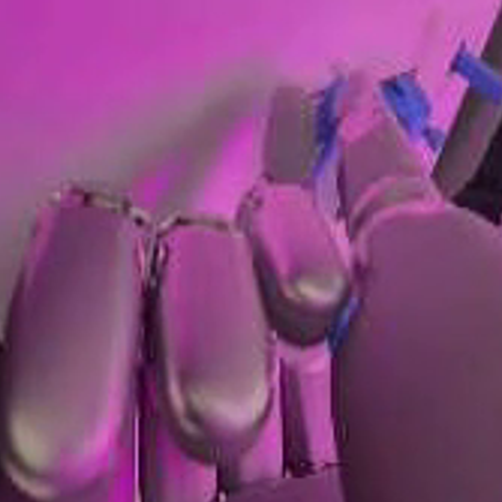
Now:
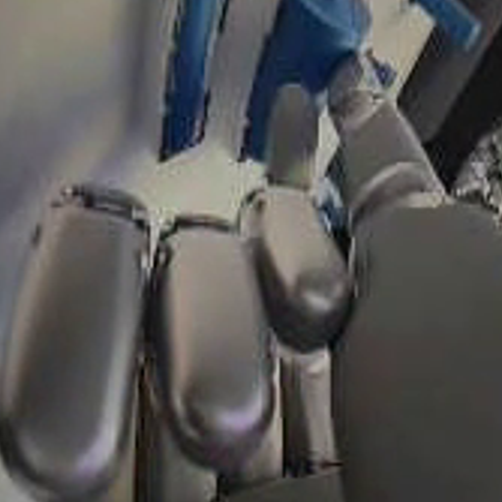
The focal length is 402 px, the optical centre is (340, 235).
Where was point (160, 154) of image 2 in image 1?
hidden
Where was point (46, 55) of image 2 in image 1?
[210, 165]
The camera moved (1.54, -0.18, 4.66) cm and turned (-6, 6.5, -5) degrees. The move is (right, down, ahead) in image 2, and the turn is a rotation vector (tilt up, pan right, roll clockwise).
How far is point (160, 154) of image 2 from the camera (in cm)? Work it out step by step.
Match in image 1: hidden, so can't triangulate
Estimated depth ≈ 12.7 cm
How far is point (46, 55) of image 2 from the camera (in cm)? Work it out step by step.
Match in image 1: (210, 165)
Lens distortion: too large to triangulate
Estimated depth ≈ 8.1 cm
